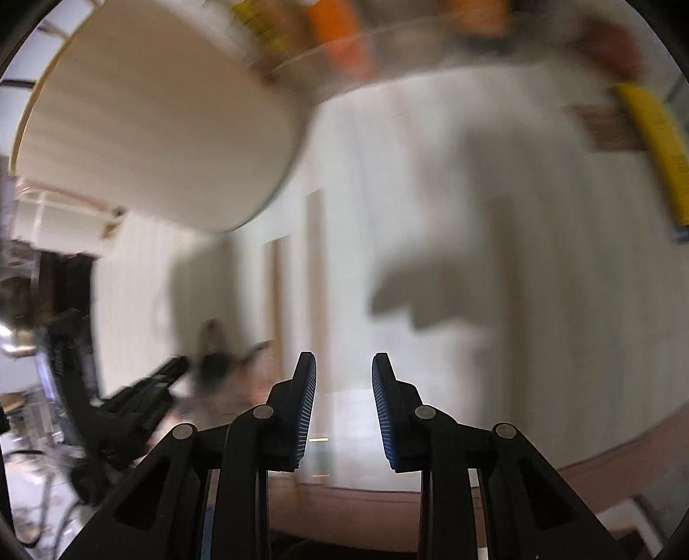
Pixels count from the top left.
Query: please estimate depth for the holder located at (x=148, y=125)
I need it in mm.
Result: 94 mm
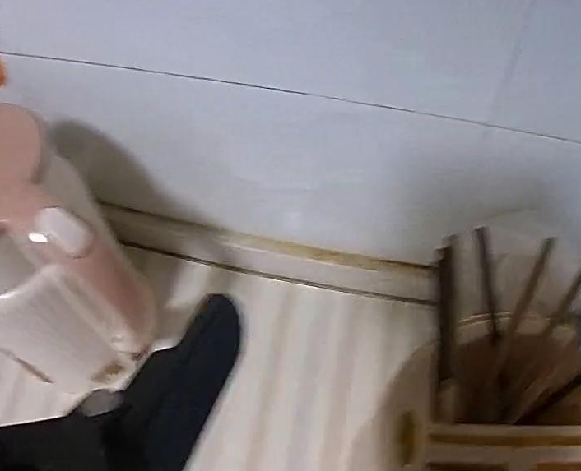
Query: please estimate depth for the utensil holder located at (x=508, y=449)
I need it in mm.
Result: 214 mm
